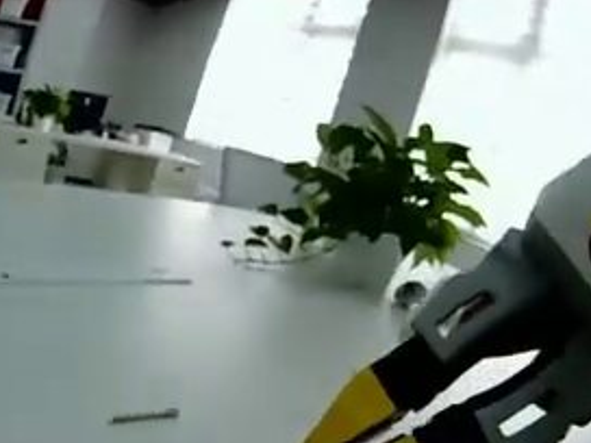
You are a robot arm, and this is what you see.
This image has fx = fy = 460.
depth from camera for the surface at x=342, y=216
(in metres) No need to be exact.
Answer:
0.87 m.
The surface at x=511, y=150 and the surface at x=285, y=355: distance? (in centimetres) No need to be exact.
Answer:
245 cm.
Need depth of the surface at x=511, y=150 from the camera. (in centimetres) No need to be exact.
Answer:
249 cm.
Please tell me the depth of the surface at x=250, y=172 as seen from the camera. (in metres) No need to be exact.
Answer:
1.82 m.
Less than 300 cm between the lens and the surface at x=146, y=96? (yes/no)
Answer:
No.
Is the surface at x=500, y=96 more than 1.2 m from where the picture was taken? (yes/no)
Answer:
Yes.
